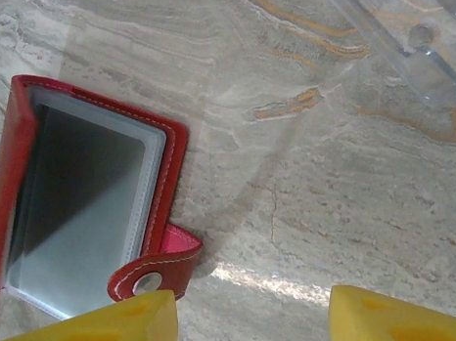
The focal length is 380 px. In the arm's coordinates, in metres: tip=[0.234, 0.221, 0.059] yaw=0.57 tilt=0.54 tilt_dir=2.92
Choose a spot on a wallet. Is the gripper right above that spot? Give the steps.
Wallet: at (78, 234)
Going straight down, the gripper lands at: (302, 252)
Offset right in the picture ~ -0.097 m
Offset up in the picture ~ 0.000 m
Picture right, in the arm's axes = (cos(yaw), sin(yaw)) = (cos(0.57), sin(0.57)) = (0.842, 0.540)
Picture up, in the arm's axes = (-sin(yaw), cos(yaw)) = (-0.540, 0.842)
Move = offset right * picture right + offset up * picture up = -0.097 * (0.842, 0.540) + 0.000 * (-0.540, 0.842) = (-0.082, -0.052) m
Goal = tip + move = (0.234, 0.221) + (-0.082, -0.052) = (0.152, 0.169) m
Length of the move = sqrt((-0.082)**2 + (-0.052)**2) = 0.097 m
Lined up (within 0.02 m)? 0.097 >= 0.02, so no
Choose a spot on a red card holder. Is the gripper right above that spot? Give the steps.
Red card holder: at (163, 261)
Going straight down, the gripper lands at: (302, 252)
Offset right in the picture ~ -0.041 m
Offset up in the picture ~ -0.001 m
Picture right, in the arm's axes = (cos(yaw), sin(yaw)) = (cos(0.57), sin(0.57)) = (0.842, 0.540)
Picture up, in the arm's axes = (-sin(yaw), cos(yaw)) = (-0.540, 0.842)
Move = offset right * picture right + offset up * picture up = -0.041 * (0.842, 0.540) + (-0.001) * (-0.540, 0.842) = (-0.034, -0.023) m
Goal = tip + move = (0.234, 0.221) + (-0.034, -0.023) = (0.200, 0.198) m
Length of the move = sqrt((-0.034)**2 + (-0.023)**2) = 0.041 m
Lined up (within 0.02 m)? 0.041 >= 0.02, so no
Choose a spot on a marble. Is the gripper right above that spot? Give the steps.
Marble: at (324, 180)
Going straight down, the gripper lands at: (302, 252)
Offset right in the picture ~ 0.008 m
Offset up in the picture ~ 0.026 m
Picture right, in the arm's axes = (cos(yaw), sin(yaw)) = (cos(0.57), sin(0.57)) = (0.842, 0.540)
Picture up, in the arm's axes = (-sin(yaw), cos(yaw)) = (-0.540, 0.842)
Move = offset right * picture right + offset up * picture up = 0.008 * (0.842, 0.540) + 0.026 * (-0.540, 0.842) = (-0.007, 0.026) m
Goal = tip + move = (0.234, 0.221) + (-0.007, 0.026) = (0.227, 0.247) m
Length of the move = sqrt((-0.007)**2 + 0.026**2) = 0.027 m
Lined up (within 0.02 m)? 0.027 >= 0.02, so no
